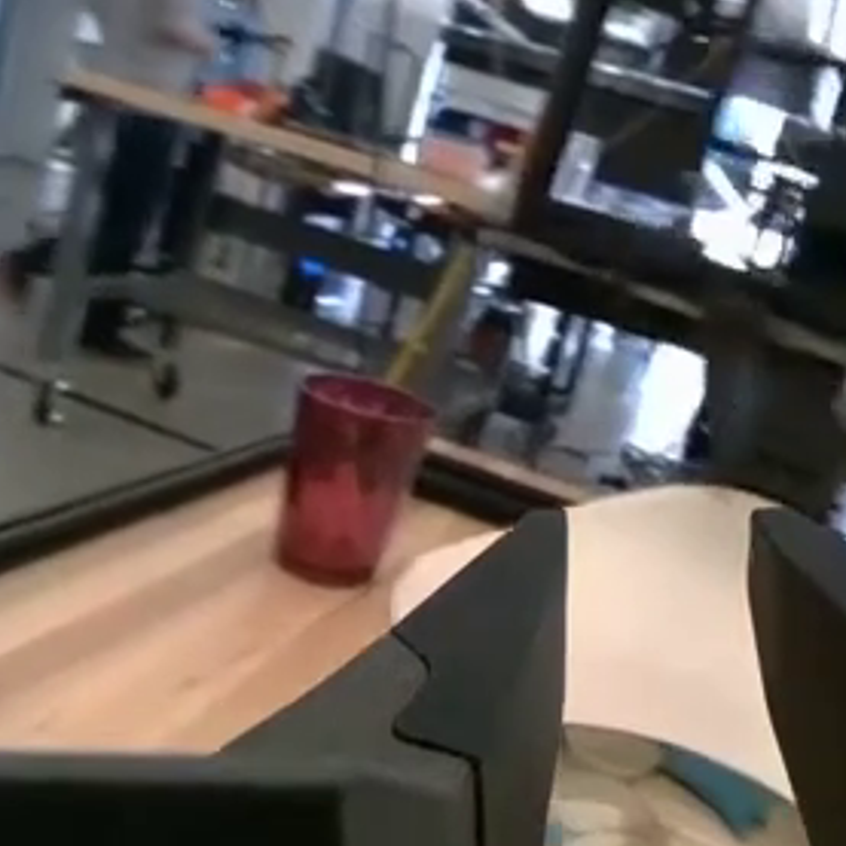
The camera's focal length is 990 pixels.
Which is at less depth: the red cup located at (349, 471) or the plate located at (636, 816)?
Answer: plate
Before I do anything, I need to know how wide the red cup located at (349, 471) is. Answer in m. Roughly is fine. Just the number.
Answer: 0.07
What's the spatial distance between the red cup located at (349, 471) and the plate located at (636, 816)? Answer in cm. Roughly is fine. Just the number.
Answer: 26
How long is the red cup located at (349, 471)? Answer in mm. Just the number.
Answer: 128
